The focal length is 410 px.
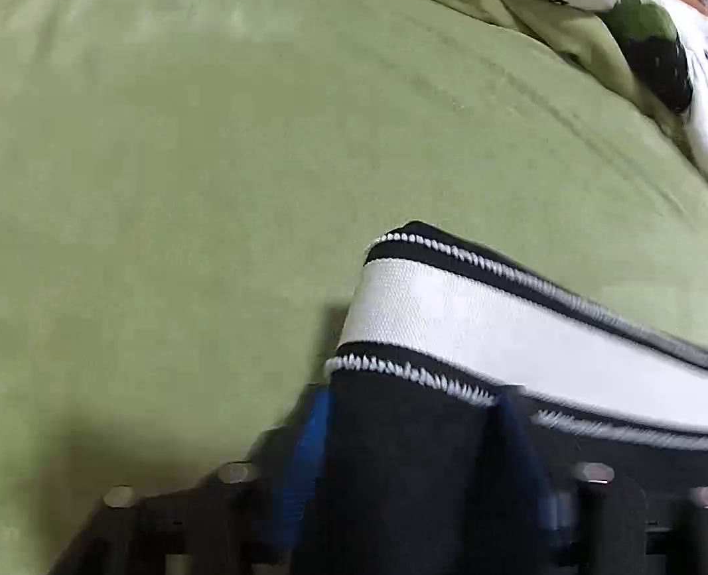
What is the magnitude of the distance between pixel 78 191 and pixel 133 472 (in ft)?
0.442

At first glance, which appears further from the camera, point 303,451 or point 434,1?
point 434,1

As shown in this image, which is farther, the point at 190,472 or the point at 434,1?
the point at 434,1

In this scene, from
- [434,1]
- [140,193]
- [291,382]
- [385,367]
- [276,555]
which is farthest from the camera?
[434,1]

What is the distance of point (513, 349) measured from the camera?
0.123 m

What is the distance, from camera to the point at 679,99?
42.0cm

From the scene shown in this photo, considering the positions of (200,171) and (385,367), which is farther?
(200,171)

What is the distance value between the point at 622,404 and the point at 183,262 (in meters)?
0.184

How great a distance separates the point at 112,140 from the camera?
0.187 metres

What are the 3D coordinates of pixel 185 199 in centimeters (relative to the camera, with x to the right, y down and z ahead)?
(-8.1, -4.1, 17.9)

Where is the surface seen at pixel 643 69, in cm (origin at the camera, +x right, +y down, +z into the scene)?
(41.3, -33.0, 42.3)

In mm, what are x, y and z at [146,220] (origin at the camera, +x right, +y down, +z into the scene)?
(-96, -30, 168)

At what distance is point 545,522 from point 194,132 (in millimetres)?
229

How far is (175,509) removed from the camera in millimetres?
74

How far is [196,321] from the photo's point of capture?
0.152m

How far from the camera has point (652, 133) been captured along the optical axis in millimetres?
439

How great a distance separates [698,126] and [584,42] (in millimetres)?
222

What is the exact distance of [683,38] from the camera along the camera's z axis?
397 mm

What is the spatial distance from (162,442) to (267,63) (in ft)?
0.808

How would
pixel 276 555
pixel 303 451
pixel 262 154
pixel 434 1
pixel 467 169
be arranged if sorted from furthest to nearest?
pixel 434 1, pixel 467 169, pixel 262 154, pixel 303 451, pixel 276 555

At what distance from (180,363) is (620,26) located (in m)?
0.660

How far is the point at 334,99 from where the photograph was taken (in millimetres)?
248

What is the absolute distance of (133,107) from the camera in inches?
8.00
